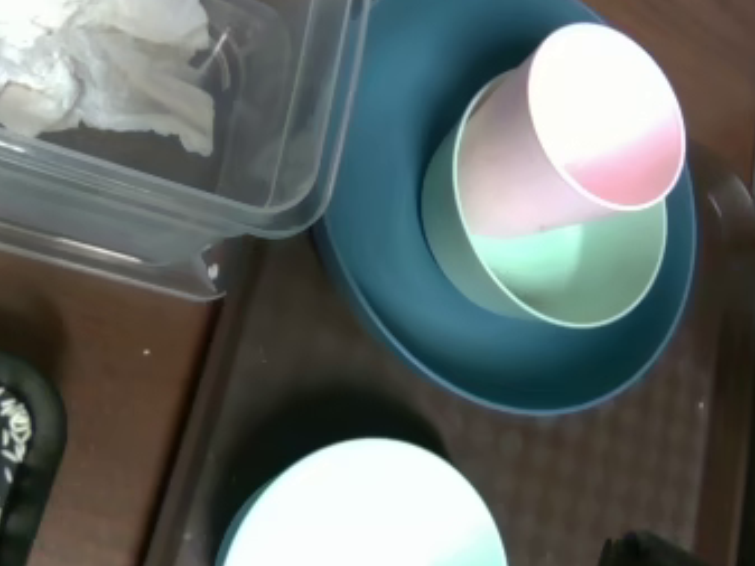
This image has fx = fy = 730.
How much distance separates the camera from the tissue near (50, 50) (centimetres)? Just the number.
26.5

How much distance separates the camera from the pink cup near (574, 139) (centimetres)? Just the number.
30.7

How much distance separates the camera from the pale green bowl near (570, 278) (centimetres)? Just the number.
34.7

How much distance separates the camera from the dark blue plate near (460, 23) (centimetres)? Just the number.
34.2

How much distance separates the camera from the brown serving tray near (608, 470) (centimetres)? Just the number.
37.2

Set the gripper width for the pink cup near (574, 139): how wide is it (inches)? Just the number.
3.6

